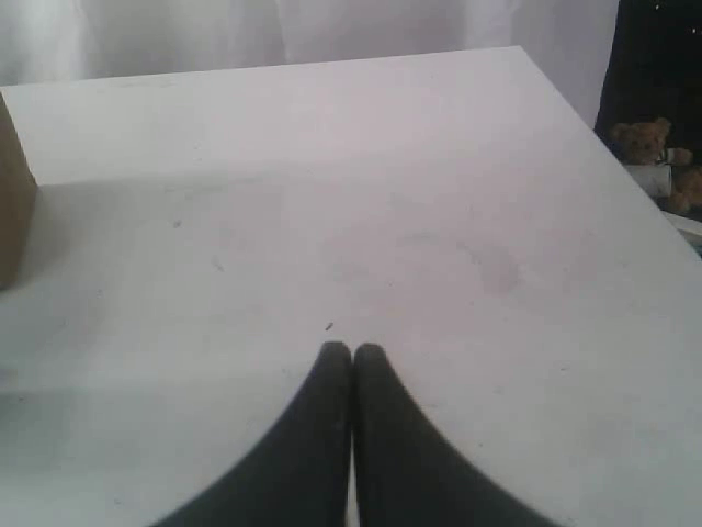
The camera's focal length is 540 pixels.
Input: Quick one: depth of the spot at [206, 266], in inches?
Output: ~15.7 inches
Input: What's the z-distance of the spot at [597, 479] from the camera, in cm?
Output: ~26.4 centimetres
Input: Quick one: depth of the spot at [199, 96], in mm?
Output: ~625 millimetres
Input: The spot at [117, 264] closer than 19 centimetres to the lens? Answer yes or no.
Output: no
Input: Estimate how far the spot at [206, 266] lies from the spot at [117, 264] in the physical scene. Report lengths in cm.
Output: ~6.8 centimetres
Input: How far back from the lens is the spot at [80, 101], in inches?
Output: ~24.9 inches
